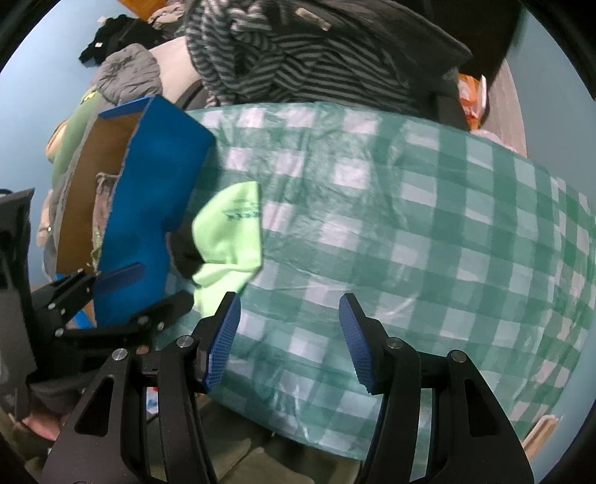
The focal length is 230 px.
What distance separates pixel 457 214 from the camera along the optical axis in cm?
17.5

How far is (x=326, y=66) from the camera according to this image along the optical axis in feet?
1.116

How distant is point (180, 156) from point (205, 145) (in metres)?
0.044

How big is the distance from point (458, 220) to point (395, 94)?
11.66 inches

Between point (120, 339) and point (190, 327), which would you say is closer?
point (120, 339)

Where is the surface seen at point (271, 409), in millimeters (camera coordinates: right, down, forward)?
(-20, 195, 213)

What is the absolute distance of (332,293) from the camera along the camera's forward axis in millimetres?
209

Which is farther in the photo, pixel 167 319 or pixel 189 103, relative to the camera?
pixel 189 103

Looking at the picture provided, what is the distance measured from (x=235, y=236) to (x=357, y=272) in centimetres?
12.9

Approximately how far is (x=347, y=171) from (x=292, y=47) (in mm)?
324

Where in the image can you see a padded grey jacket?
[130,71]

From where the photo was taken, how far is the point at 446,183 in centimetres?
18.1

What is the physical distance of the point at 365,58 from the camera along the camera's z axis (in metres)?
0.287

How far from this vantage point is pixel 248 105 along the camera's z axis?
26.4 centimetres

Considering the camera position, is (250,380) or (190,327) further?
(190,327)

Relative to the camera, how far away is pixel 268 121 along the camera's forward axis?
25.0cm

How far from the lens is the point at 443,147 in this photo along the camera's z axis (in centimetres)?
18.3

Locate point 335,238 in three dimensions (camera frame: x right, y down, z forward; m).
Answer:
(0.044, -0.002, 0.214)
